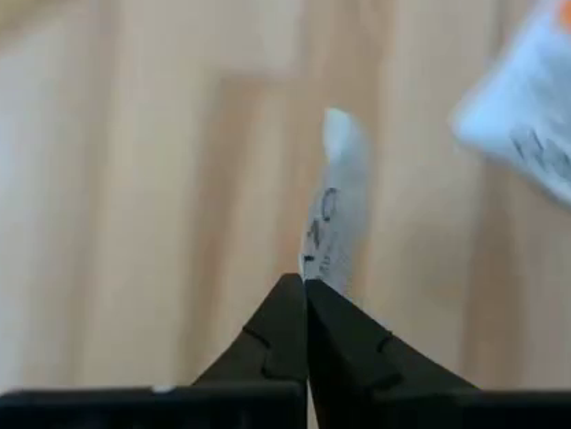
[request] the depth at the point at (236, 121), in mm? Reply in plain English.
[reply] The point at (236, 121) has a depth from the camera of 226 mm.
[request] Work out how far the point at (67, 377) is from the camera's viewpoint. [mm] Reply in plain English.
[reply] From the viewpoint of this photo, the point at (67, 377) is 235 mm away.
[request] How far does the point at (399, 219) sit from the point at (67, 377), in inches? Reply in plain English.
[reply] As the crow flies, the point at (67, 377) to the point at (399, 219) is 7.6 in.
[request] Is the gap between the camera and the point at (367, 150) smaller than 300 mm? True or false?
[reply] True.
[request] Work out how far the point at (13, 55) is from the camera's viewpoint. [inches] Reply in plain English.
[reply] The point at (13, 55) has a depth from the camera of 9.6 in.
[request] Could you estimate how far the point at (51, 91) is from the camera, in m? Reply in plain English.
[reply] From the viewpoint of this photo, the point at (51, 91) is 0.240 m away.
